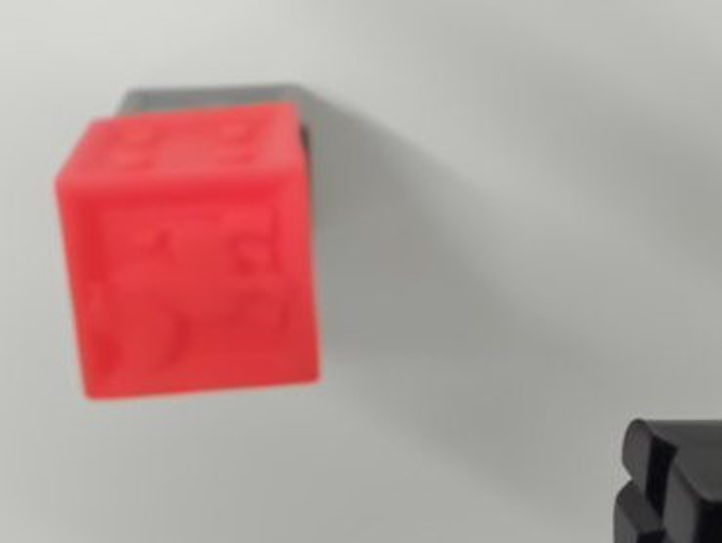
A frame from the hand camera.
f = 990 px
Q: Grasp planning: width of the red cube at (190, 254), in mm? Leave out the unit.
A: 53
